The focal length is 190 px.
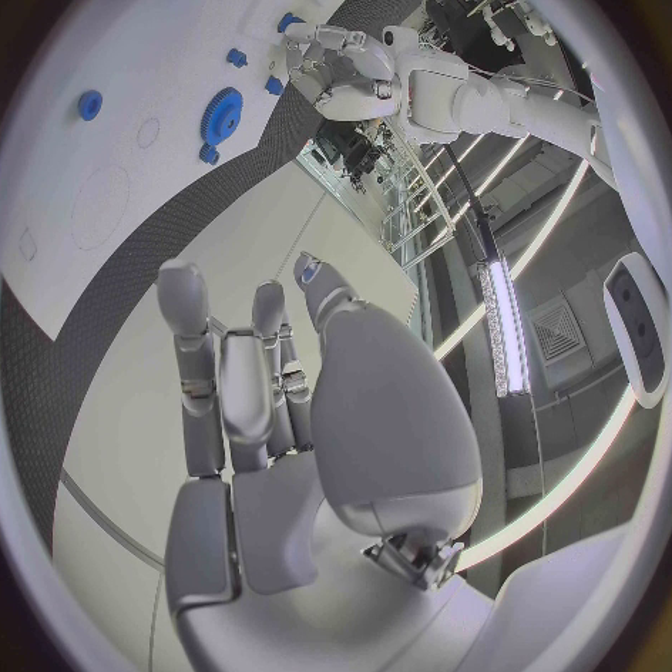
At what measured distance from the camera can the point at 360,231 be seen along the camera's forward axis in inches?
55.25

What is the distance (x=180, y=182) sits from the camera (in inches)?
6.19

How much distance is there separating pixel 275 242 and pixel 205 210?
1.022 m

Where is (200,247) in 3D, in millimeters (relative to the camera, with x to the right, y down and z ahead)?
(-807, -426, 929)

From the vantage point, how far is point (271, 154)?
1.254 feet

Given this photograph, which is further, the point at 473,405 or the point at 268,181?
the point at 473,405

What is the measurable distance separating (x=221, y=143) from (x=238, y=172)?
13.6 cm

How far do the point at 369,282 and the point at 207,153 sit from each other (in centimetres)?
143.6

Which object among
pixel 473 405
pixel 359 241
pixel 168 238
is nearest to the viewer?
pixel 168 238

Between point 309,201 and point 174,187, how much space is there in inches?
51.00

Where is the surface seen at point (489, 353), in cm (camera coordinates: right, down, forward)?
(185.7, 17.2, 191.0)

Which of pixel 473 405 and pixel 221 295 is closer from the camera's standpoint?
pixel 221 295

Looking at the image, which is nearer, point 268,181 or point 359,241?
point 268,181

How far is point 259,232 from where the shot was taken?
115.3 cm

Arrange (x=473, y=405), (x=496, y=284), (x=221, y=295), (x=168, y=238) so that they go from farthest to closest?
(x=473, y=405) → (x=221, y=295) → (x=496, y=284) → (x=168, y=238)

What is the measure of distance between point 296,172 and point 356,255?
0.674 meters

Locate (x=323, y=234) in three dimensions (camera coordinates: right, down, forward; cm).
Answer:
(-8.7, -59.8, 133.9)

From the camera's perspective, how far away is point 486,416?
175.4 cm

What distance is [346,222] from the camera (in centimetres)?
136.1

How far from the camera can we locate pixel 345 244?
54.94 inches

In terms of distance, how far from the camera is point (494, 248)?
1.745ft

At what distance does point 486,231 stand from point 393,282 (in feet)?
3.427

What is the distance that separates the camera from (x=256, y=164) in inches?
13.89
